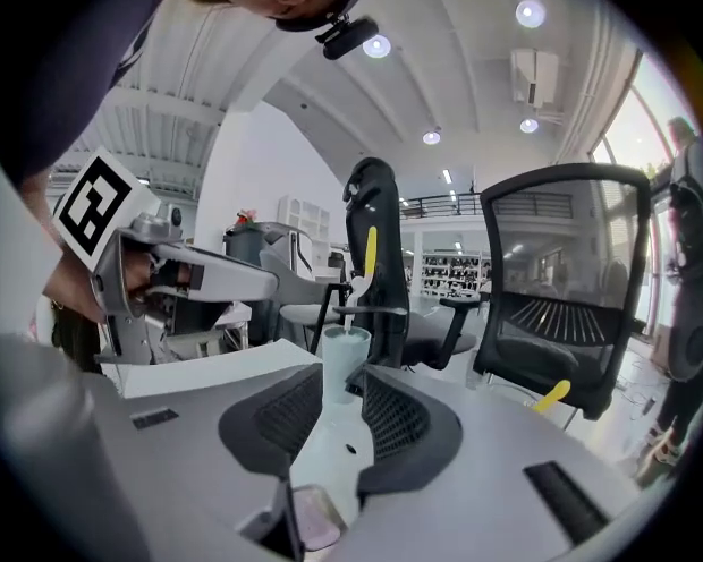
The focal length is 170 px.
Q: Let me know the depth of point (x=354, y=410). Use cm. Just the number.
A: 23.7
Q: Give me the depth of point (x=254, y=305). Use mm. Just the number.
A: 1129
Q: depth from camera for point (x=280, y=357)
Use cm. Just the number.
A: 38.2
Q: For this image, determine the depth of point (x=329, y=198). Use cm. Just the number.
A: 326.1
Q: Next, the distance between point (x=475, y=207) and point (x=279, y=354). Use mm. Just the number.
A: 6036
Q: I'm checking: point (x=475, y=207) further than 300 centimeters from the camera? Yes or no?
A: Yes
